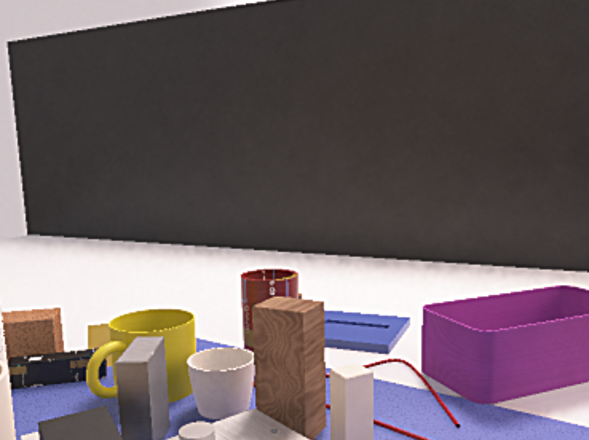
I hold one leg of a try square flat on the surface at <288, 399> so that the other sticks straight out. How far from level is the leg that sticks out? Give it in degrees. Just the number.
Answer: 0
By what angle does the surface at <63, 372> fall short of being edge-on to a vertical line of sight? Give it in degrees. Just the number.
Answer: 0
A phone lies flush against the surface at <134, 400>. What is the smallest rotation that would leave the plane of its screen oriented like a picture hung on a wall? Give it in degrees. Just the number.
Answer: 0
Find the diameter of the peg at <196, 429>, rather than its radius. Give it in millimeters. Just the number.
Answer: 25
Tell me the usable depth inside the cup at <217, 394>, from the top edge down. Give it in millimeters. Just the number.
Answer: 42
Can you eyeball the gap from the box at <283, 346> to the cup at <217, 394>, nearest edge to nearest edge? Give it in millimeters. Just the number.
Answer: 25
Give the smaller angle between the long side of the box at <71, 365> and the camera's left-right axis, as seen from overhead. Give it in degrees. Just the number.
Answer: 15
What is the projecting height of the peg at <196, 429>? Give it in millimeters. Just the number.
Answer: 12
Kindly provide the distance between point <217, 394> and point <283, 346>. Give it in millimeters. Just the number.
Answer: 90
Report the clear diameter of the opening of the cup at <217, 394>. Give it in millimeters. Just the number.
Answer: 58
